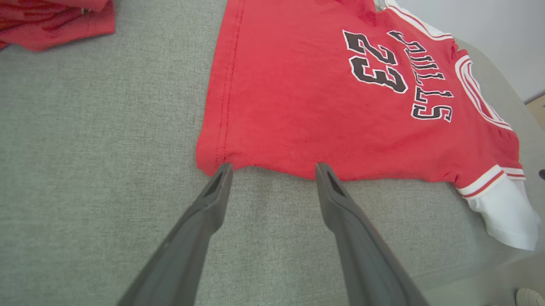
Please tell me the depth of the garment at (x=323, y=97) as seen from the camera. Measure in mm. 196
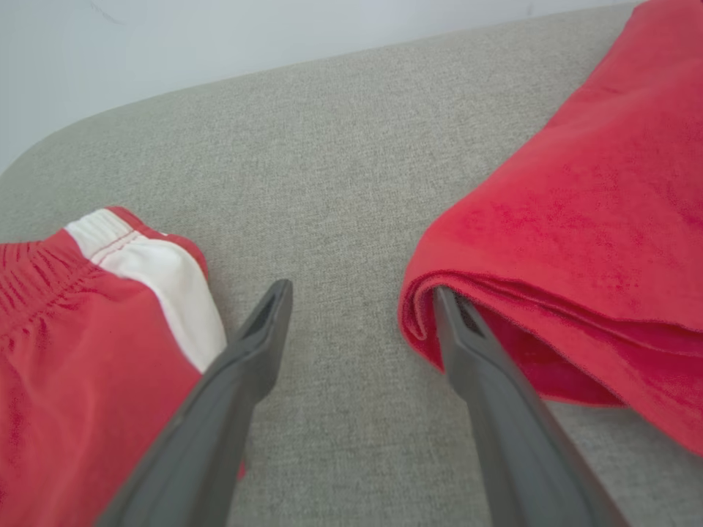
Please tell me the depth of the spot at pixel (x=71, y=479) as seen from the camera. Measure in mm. 85
